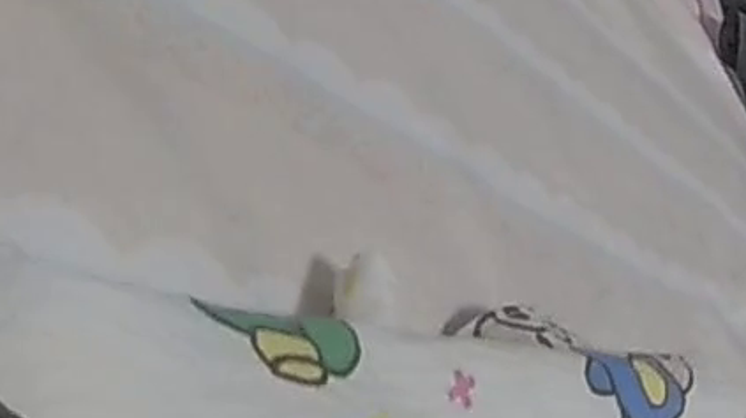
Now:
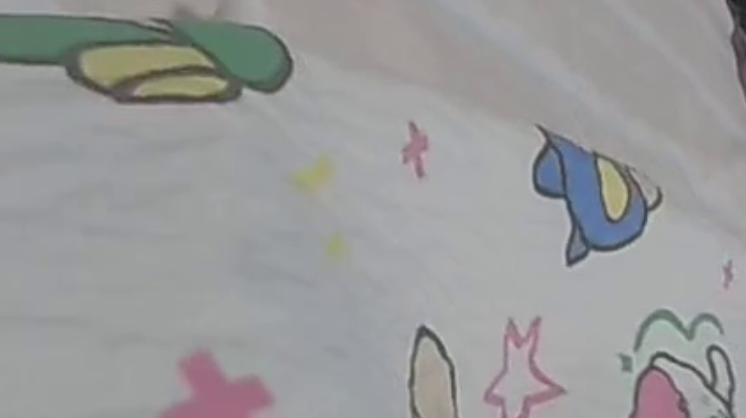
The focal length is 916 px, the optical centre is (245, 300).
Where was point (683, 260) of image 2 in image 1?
out of view
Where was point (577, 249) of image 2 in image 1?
out of view
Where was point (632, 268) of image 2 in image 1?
out of view
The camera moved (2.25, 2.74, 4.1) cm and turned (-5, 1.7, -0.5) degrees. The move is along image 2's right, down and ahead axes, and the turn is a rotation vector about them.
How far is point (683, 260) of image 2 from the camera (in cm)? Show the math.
Match in image 1: out of view, so can't triangulate
Depth ≈ 25.5 cm
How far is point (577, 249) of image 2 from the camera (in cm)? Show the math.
Match in image 1: out of view, so can't triangulate
Depth ≈ 21.8 cm
